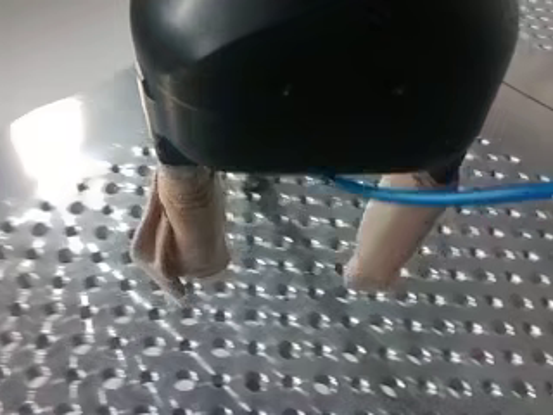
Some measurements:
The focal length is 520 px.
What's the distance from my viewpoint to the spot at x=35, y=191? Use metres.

The camera is 0.259 m from the spot at x=35, y=191.

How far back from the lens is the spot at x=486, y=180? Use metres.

That's 0.305 m.

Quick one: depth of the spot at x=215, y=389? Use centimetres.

20.6 cm.

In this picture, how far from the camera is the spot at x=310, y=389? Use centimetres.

It's 21.1 cm away.

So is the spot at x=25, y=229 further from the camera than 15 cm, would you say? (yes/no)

yes

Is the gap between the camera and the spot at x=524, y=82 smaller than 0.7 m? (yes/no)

yes

